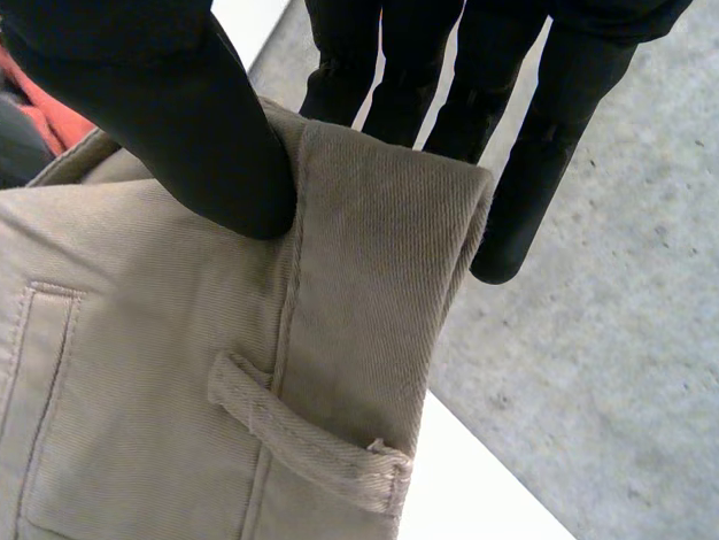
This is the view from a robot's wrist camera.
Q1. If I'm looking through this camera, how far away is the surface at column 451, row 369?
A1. 0.748 m

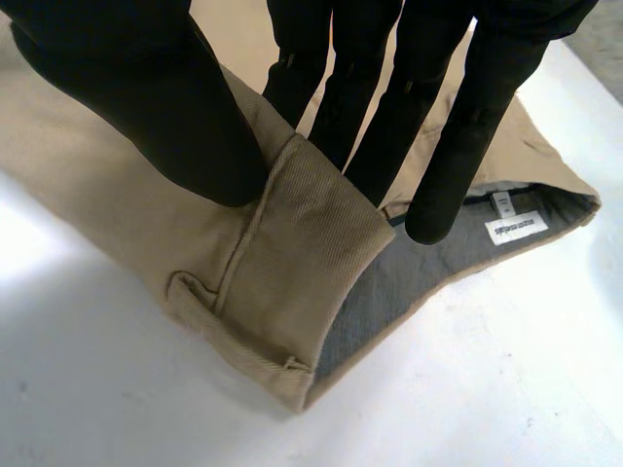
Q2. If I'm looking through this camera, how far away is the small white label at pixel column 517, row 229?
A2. 0.263 m

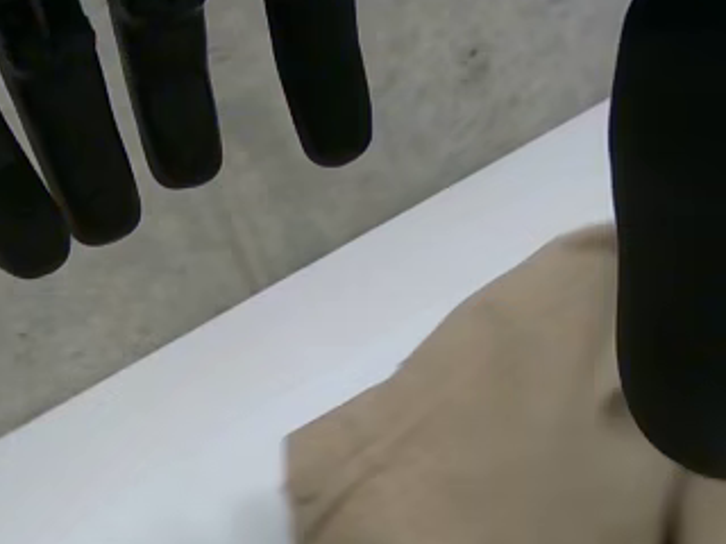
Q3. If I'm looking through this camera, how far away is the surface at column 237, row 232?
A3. 0.600 m

